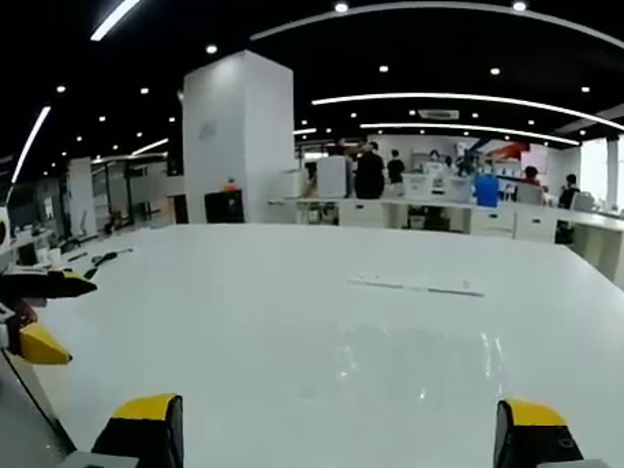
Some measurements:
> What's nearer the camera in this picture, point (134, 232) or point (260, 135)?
point (134, 232)
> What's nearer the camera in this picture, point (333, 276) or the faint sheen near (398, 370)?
the faint sheen near (398, 370)
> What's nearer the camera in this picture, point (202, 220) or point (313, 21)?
point (313, 21)
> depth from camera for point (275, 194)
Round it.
2.9 meters
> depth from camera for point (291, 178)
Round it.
2.7 meters
